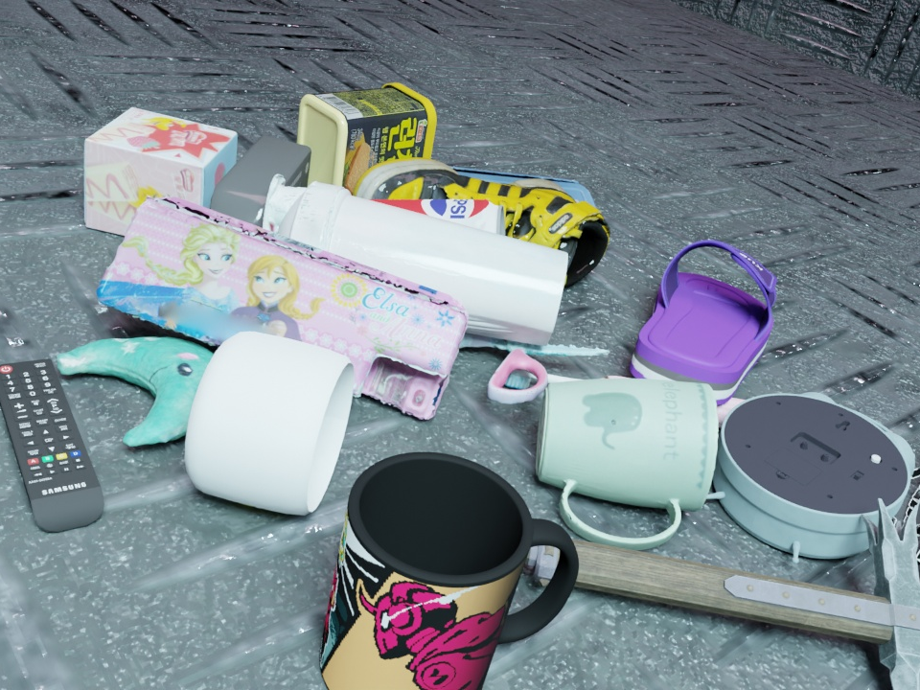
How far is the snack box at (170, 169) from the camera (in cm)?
73.5
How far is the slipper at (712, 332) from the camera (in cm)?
74.4
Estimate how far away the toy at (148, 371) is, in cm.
54.2
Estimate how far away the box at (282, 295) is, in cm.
57.2
